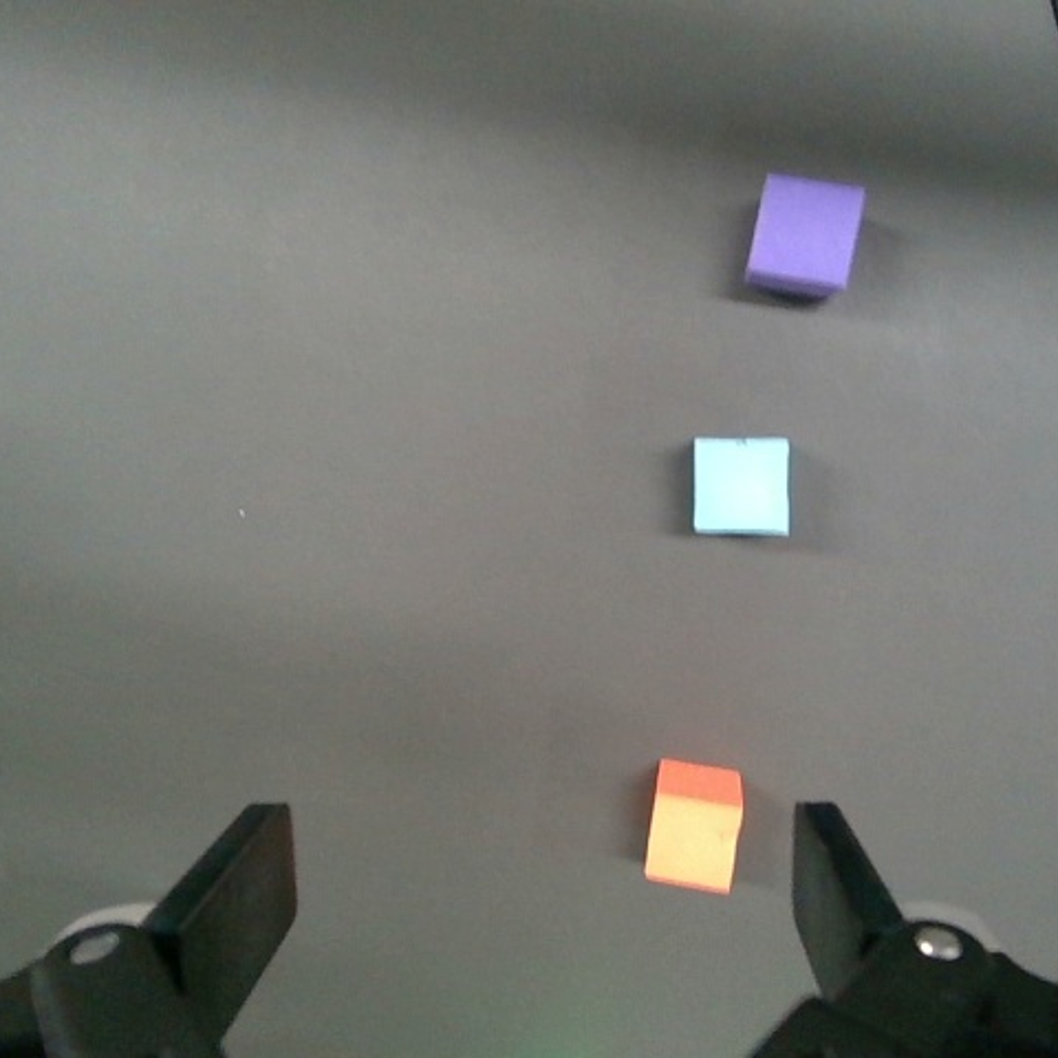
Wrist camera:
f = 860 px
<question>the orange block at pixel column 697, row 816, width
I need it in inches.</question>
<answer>Approx. 2.3 in</answer>
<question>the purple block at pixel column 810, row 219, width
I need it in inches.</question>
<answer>Approx. 2.5 in</answer>
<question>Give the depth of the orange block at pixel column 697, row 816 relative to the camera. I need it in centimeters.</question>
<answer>Approx. 58.8 cm</answer>
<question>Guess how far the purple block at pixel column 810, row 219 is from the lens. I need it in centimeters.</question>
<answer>Approx. 53.6 cm</answer>
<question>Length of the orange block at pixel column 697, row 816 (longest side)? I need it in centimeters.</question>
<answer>Approx. 8.6 cm</answer>
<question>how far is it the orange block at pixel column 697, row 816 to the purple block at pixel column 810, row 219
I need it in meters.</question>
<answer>Approx. 0.402 m</answer>
